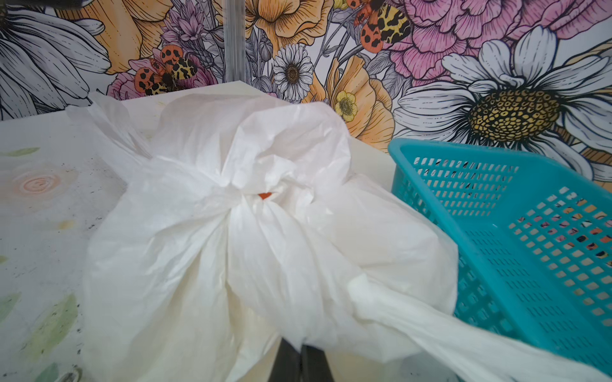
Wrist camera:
Input: The knot near x=238, y=193 is how far from the spot at x=177, y=289?
Output: Approx. 5.1 cm.
Input: The spot at x=184, y=38 is how far from the spot at x=71, y=259?
Output: Approx. 51.1 cm.
Input: The spot at x=529, y=177 is how far from the spot at x=162, y=84?
Output: Approx. 72.3 cm.
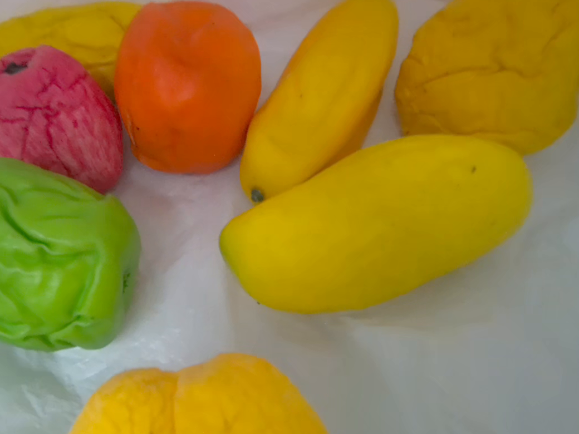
Input: The spot at x=285, y=100 is how far from the spot at x=91, y=338?
Output: Approx. 12.2 cm.
Input: The spot at x=170, y=215 is how far from the green fruit near x=30, y=255?
Output: Approx. 8.7 cm.
Input: The spot at x=308, y=301 is how far from the spot at x=191, y=57?
Output: Approx. 10.6 cm.
